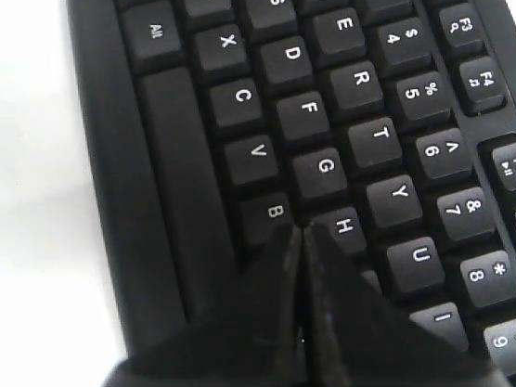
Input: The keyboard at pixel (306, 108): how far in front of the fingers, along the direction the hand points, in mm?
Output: About 36 millimetres.
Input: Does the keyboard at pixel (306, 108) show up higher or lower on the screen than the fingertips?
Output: Higher.
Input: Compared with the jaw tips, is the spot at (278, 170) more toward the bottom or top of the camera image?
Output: Top.
